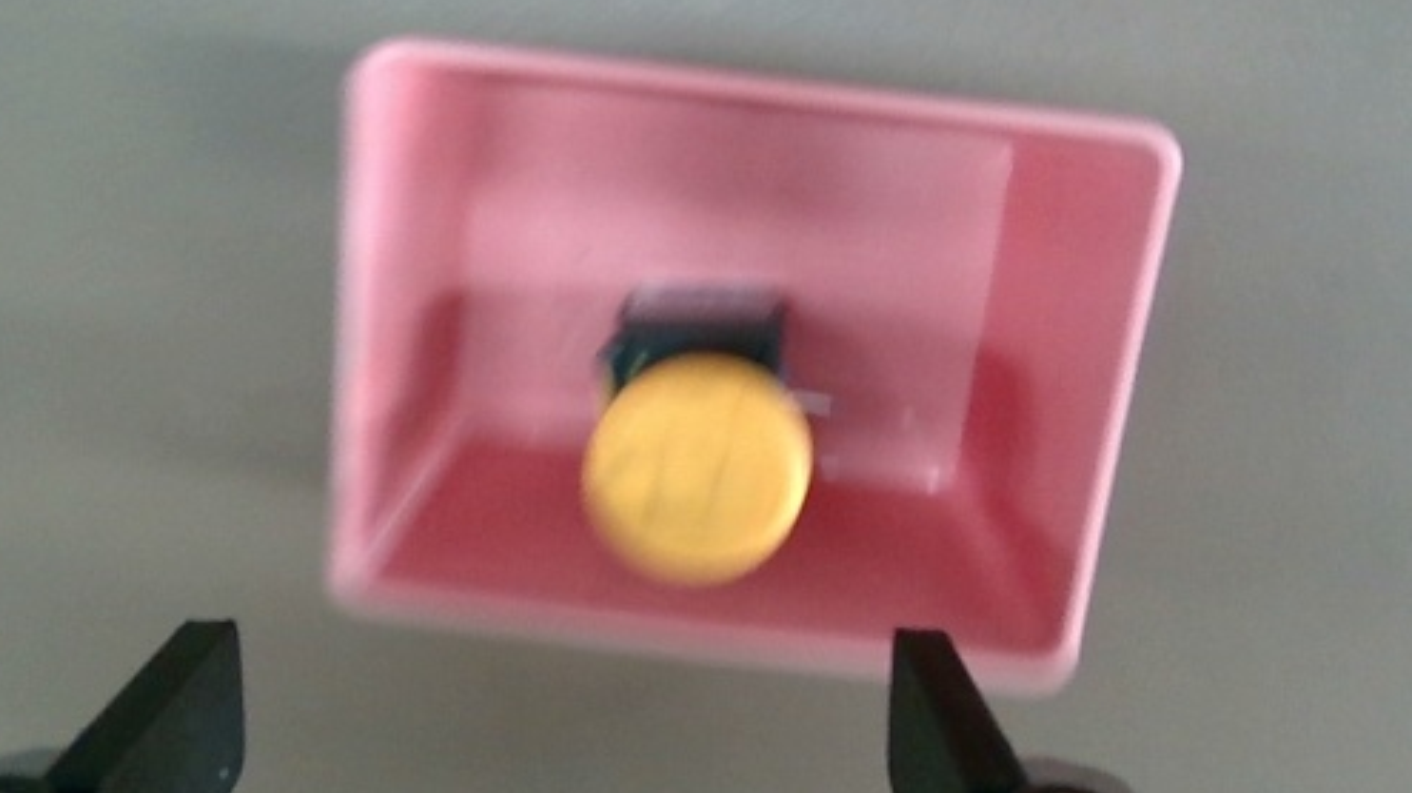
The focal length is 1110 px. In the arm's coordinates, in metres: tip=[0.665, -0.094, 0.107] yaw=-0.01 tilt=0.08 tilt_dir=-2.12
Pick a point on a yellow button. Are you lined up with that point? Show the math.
Yellow button: pixel (703, 449)
Going straight down, the gripper lands at: (597, 538)
Error right in the image ≈ 0.019 m
Error up in the image ≈ 0.018 m
Image right, in the arm's axes = (cos(yaw), sin(yaw)) = (cos(-0.01), sin(-0.01)) = (1.000, -0.010)
Image up, in the arm's axes = (-sin(yaw), cos(yaw)) = (0.010, 1.000)
Move = error right × image right + error up × image up = 0.019 × (1.000, -0.010) + 0.018 × (0.010, 1.000) = (0.019, 0.018) m
Target = tip + move = (0.665, -0.094) + (0.019, 0.018) = (0.684, -0.076) m
Length of the move = √(0.019² + 0.018²) = 0.026 m
Lined up (within 0.02 m)? 0.026 ≥ 0.02, so no
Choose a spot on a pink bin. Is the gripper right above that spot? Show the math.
Pink bin: pixel (962, 252)
Going straight down, the gripper lands at: (597, 538)
Error right in the image ≈ 0.083 m
Error up in the image ≈ 0.040 m
Image right, in the arm's axes = (cos(yaw), sin(yaw)) = (cos(-0.01), sin(-0.01)) = (1.000, -0.010)
Image up, in the arm's axes = (-sin(yaw), cos(yaw)) = (0.010, 1.000)
Move = error right × image right + error up × image up = 0.083 × (1.000, -0.010) + 0.040 × (0.010, 1.000) = (0.083, 0.039) m
Target = tip + move = (0.665, -0.094) + (0.083, 0.039) = (0.748, -0.055) m
Length of the move = √(0.083² + 0.039²) = 0.092 m
Lined up (within 0.02 m)? 0.092 ≥ 0.02, so no
